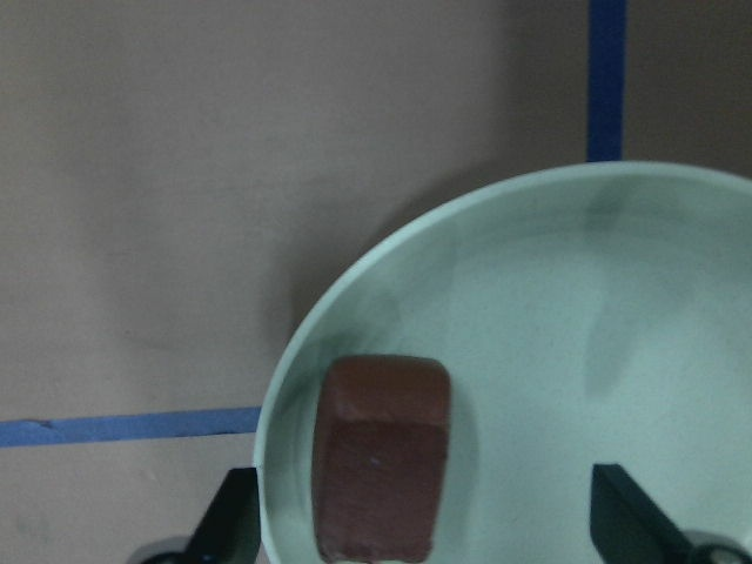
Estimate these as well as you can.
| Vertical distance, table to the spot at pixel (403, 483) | 4.6 centimeters |
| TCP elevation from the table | 2.9 centimeters |
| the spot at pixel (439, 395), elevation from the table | 3.7 centimeters |
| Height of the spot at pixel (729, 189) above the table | 2.2 centimeters |
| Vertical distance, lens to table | 16.4 centimeters |
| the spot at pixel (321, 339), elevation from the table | 1.9 centimeters |
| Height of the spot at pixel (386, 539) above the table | 4.6 centimeters |
